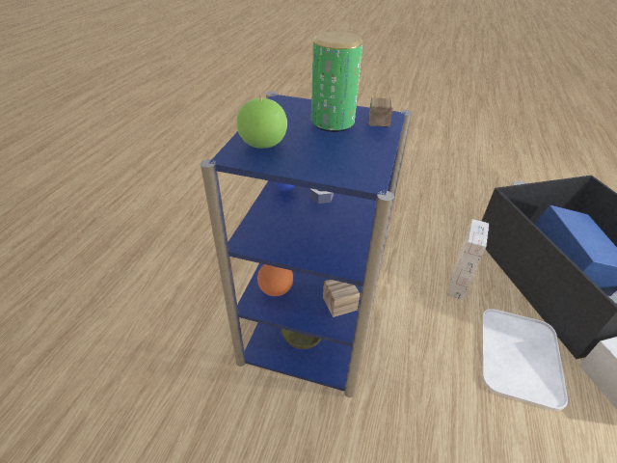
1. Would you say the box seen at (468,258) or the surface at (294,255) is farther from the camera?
the box seen at (468,258)
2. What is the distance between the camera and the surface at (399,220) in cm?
approximately 119.1 centimeters
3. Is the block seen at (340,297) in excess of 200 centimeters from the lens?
nope
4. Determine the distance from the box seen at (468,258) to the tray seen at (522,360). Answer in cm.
approximately 23.6 centimeters
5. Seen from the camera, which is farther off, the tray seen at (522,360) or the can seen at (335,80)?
the tray
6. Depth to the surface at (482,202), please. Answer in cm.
approximately 127.0 centimeters
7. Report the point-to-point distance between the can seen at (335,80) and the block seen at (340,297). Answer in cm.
approximately 35.3 centimeters
